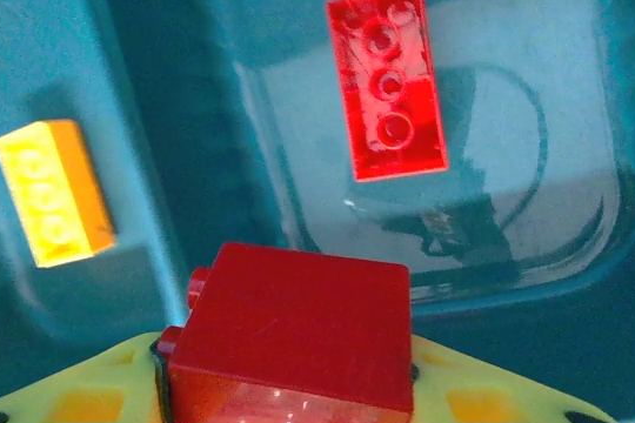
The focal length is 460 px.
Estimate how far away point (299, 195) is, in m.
0.20
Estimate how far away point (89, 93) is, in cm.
21.8
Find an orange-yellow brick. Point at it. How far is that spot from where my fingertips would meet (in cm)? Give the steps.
Where the fingertips would meet: pixel (282, 362), depth ≈ 9.3 cm
Orange-yellow brick: pixel (51, 178), depth ≈ 20.9 cm
Ahead = object depth - fingertip depth = 20.9 - 9.3 = 11.6 cm
Right of the fingertips ≈ -10.4 cm
Down from the fingertips ≈ -4.1 cm
Straight-line distance = √(ahead² + right² + down²) = √(11.6² + (-10.4)² + (-4.1)²) = 16.1 cm
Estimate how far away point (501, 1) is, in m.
0.16
